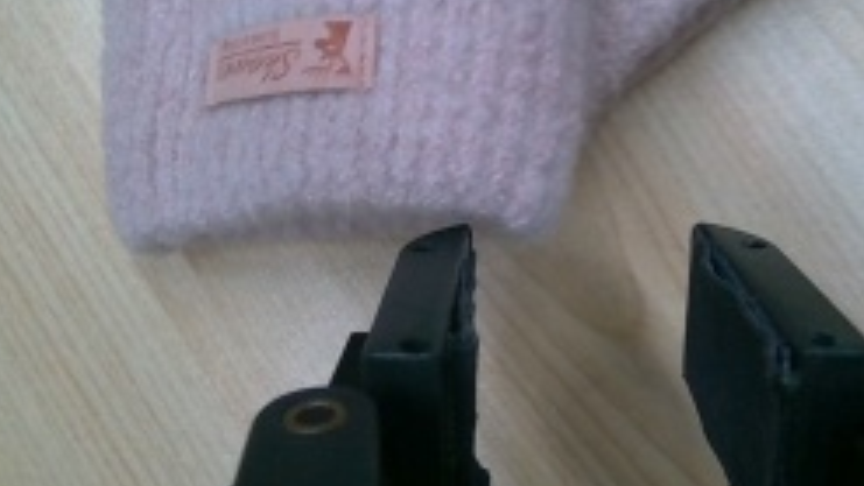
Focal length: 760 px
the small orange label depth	4 in
